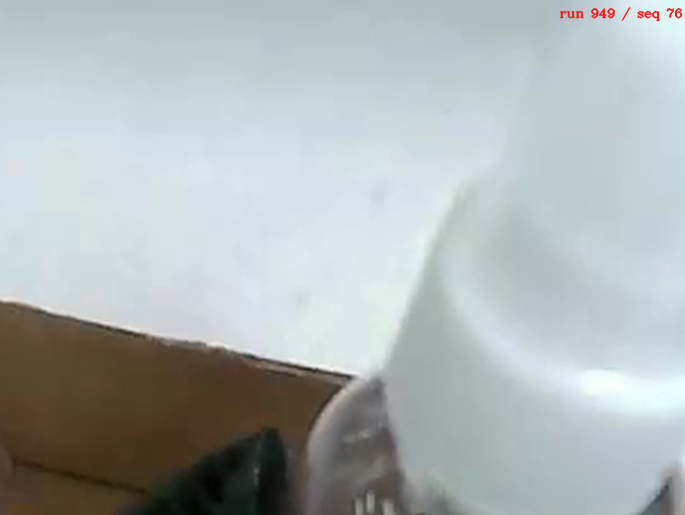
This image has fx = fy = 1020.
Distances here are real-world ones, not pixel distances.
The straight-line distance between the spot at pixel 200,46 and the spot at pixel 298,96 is 3.6 cm.
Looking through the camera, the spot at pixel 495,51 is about 31.8 cm away.
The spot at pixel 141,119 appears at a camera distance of 29.4 cm.
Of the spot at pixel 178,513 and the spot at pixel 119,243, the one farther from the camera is the spot at pixel 119,243.
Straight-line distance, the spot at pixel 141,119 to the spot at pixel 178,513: 19.9 cm.
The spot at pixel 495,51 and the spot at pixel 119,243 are 13.1 cm apart.
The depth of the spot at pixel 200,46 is 31.2 cm.
